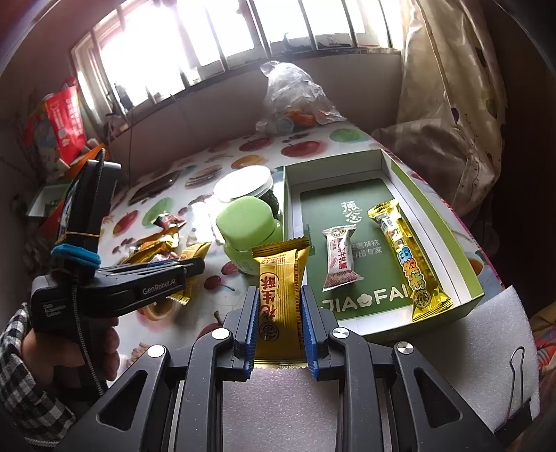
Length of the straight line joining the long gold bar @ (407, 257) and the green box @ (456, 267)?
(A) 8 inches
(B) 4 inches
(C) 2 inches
C
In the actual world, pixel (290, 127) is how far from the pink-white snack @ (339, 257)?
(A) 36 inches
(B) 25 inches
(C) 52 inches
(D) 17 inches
D
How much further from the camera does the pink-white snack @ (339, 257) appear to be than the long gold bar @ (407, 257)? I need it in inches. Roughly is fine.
1 inch
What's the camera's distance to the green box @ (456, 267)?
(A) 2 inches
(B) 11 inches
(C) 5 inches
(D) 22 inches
C
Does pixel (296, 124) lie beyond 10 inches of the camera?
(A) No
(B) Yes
B
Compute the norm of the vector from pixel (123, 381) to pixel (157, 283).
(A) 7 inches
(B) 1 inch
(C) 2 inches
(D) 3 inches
D
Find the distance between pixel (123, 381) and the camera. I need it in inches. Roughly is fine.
2 inches
